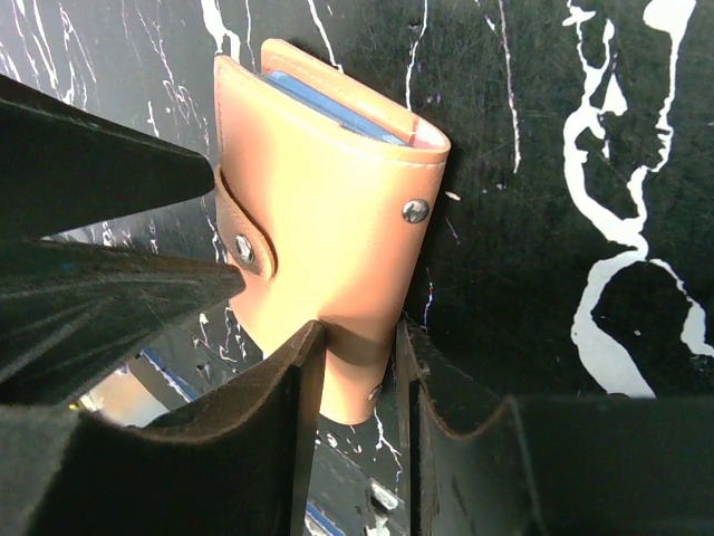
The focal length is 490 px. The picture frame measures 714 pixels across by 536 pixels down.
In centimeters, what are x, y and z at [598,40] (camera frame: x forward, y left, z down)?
(8.4, -4.3, -4.1)

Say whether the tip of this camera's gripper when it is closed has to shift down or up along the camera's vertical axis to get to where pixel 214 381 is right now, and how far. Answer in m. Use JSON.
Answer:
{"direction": "down", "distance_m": 0.054}

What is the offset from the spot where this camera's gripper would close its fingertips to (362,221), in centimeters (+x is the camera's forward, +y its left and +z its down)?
(-3.0, -0.1, -3.0)

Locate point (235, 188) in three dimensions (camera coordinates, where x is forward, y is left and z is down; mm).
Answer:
(156, 38, -25)

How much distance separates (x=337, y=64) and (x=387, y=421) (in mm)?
124

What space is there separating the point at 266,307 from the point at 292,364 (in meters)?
0.070

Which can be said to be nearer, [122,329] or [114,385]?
[122,329]

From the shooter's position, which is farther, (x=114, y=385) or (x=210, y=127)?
(x=114, y=385)

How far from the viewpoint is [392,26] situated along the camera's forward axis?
11.4 cm

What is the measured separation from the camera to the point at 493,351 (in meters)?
0.128

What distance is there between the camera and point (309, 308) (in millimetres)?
149

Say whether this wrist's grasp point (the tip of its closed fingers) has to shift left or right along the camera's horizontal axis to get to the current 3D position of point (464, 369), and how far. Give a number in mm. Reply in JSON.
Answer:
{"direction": "right", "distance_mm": 31}

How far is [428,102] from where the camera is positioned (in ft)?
0.377

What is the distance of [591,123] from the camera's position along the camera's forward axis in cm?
9.0

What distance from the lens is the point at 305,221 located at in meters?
0.133

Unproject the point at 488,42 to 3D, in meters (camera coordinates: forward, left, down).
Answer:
(0.099, -0.027, -0.047)

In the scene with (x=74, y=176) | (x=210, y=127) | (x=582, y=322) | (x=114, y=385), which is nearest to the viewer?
(x=582, y=322)

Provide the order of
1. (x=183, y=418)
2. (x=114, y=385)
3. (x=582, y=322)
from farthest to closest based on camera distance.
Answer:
(x=114, y=385) → (x=582, y=322) → (x=183, y=418)

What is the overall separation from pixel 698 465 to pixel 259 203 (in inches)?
5.20

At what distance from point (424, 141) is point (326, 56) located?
41 millimetres

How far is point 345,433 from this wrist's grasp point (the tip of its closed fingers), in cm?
7.9

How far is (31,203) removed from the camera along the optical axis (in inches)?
6.03

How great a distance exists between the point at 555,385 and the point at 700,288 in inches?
1.71

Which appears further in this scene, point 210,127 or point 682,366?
point 210,127

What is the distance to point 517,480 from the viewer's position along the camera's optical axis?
0.109ft

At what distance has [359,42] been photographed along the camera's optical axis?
4.86 inches

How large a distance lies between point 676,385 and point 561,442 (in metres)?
0.084
